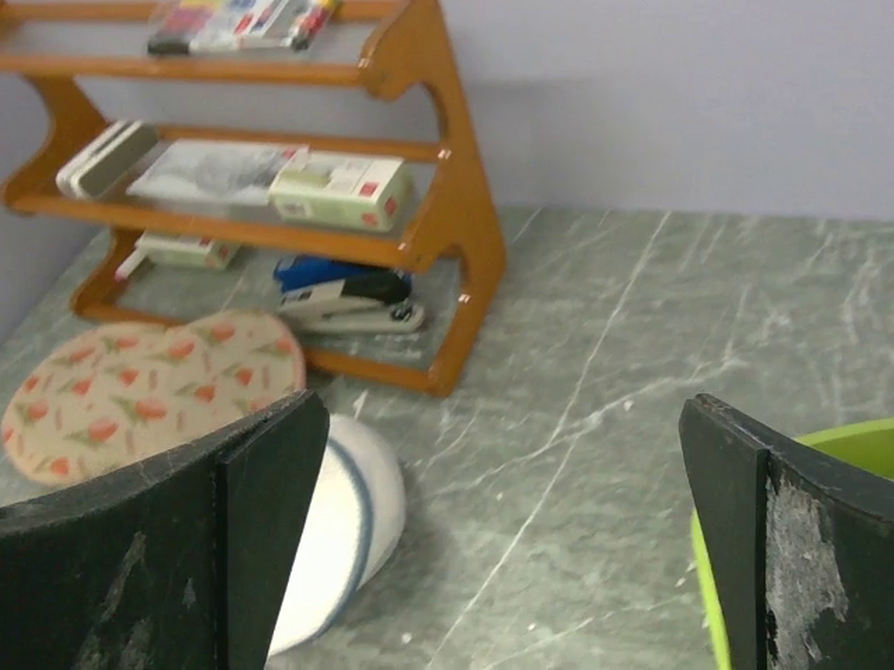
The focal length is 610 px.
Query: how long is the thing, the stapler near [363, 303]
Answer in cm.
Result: about 13.9 centimeters
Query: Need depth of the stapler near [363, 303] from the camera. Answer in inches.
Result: about 23.9 inches
